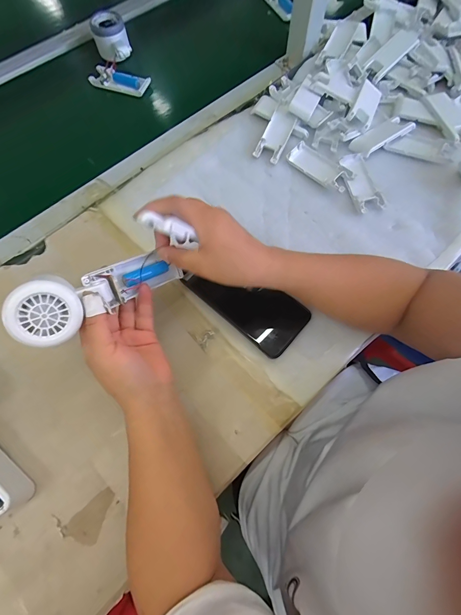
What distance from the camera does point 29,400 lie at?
0.362 m

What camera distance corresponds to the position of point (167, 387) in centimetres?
29.1

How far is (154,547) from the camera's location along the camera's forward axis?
0.857 feet

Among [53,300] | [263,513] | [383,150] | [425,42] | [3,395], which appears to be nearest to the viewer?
[53,300]

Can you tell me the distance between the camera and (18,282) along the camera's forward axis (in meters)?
0.409

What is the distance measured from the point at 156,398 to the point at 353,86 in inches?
22.19

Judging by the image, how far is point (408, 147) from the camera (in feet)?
1.514

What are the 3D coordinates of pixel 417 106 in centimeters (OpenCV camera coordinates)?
(29.8, -31.9, 48.3)

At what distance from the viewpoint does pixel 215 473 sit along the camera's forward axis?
0.333m

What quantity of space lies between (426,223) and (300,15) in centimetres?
40.1

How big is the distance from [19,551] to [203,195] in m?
0.476

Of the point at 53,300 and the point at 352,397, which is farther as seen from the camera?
the point at 352,397

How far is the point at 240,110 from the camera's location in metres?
0.506

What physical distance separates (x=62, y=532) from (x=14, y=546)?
48 mm

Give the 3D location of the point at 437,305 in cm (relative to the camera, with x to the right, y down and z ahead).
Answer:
(19.8, -0.2, 29.1)

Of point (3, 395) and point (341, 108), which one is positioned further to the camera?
point (341, 108)

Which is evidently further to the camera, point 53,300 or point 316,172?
point 316,172

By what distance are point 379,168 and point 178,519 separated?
513 mm

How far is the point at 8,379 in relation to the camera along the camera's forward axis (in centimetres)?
37.4

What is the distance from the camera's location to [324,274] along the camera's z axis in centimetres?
31.0

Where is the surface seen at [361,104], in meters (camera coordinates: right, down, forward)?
(0.204, -0.316, 0.471)

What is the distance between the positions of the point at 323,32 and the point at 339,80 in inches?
5.56

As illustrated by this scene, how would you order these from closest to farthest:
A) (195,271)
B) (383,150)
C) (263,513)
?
(195,271)
(263,513)
(383,150)
